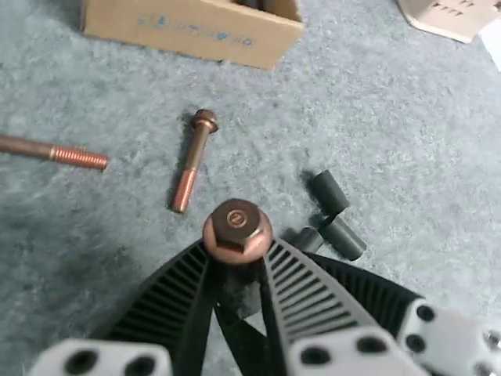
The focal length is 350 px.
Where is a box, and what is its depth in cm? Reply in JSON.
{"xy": [206, 29], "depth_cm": 25.2}
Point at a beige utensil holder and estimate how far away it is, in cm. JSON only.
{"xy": [458, 19], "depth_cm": 47.9}
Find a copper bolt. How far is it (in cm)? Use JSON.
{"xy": [204, 121], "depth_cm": 23.6}
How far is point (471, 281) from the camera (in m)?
0.298
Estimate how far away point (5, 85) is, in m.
0.201
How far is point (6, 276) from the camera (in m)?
0.168
